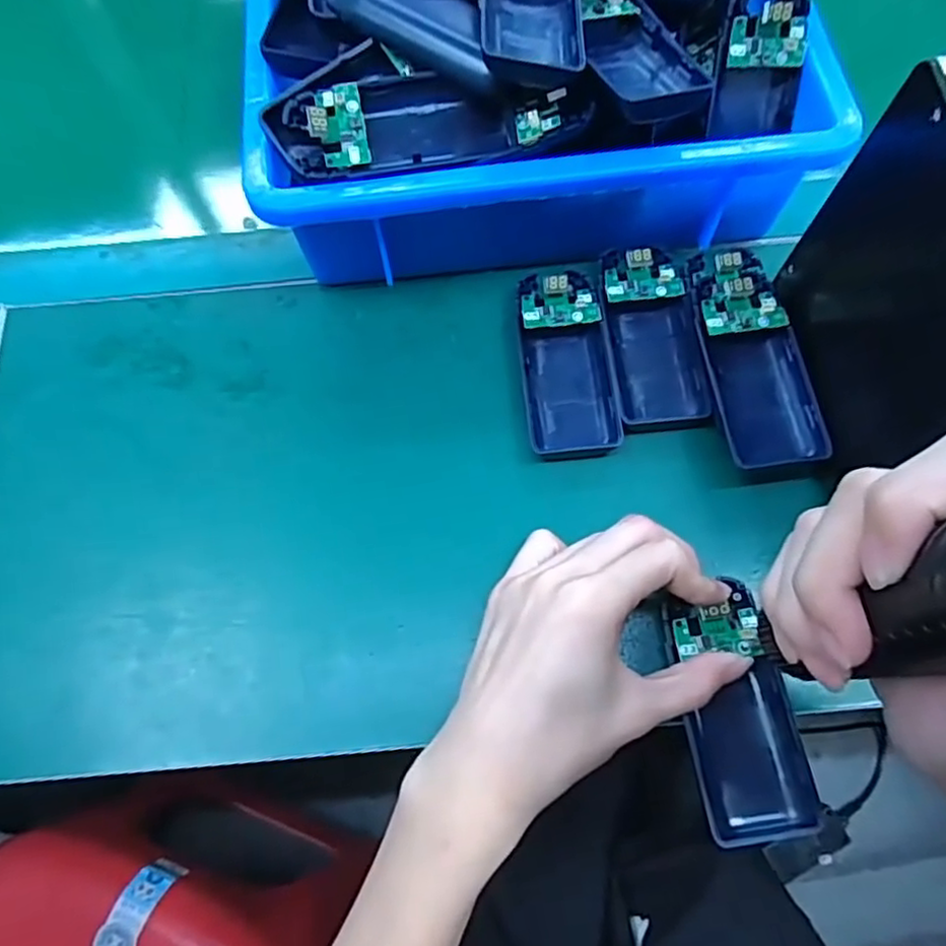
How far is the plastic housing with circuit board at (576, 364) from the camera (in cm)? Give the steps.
Endpoints: (551, 271), (580, 457)
Physical span ≈ 9.8 cm
Span in pixels = √((580 - 551)² + (457 - 271)²) = 188 px
Focal length ≈ 670 px
Distance = focal length · physical span / span in pixels = 670 · 9.8 / 188 = 34.9 cm
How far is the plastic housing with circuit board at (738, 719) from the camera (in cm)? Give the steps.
Endpoints: (723, 580), (787, 840)
Physical span ≈ 11.4 cm
Span in pixels = √((787 - 723)² + (840 - 580)²) = 268 px
Distance = focal length · physical span / span in pixels = 670 · 11.4 / 268 = 28.5 cm
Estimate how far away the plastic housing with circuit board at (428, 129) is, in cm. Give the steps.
Endpoints: (272, 139), (595, 103)
Physical span ≈ 15.1 cm
Span in pixels = √((595 - 272)² + (139 - 103)²) = 325 px
Distance = focal length · physical span / span in pixels = 670 · 15.1 / 325 = 31.1 cm
